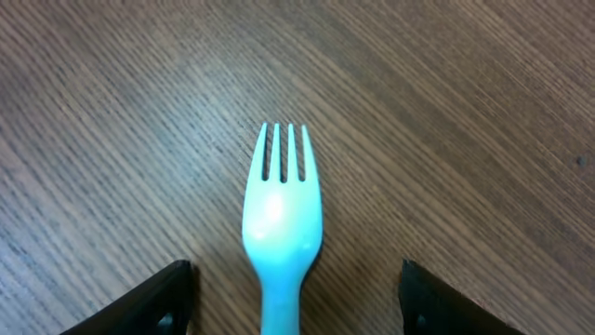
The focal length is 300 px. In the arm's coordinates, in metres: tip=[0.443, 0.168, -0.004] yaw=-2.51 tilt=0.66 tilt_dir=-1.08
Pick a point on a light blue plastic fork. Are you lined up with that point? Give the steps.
Light blue plastic fork: pixel (282, 216)
Where the gripper would land if lowered straight down: (294, 274)
Offset right in the image ~ -0.004 m
Offset up in the image ~ 0.019 m
Image right, in the arm's axes = (cos(yaw), sin(yaw)) = (cos(-2.51), sin(-2.51)) = (-0.807, -0.590)
Image up, in the arm's axes = (-sin(yaw), cos(yaw)) = (0.590, -0.807)
Move = offset right * image right + offset up * image up = -0.004 * (-0.807, -0.590) + 0.019 * (0.590, -0.807) = (0.014, -0.013) m
Goal = tip + move = (0.443, 0.168) + (0.014, -0.013) = (0.457, 0.155) m
Length of the move = sqrt(0.014**2 + (-0.013)**2) = 0.019 m
Lined up (within 0.02 m)? 0.019 < 0.02, so yes
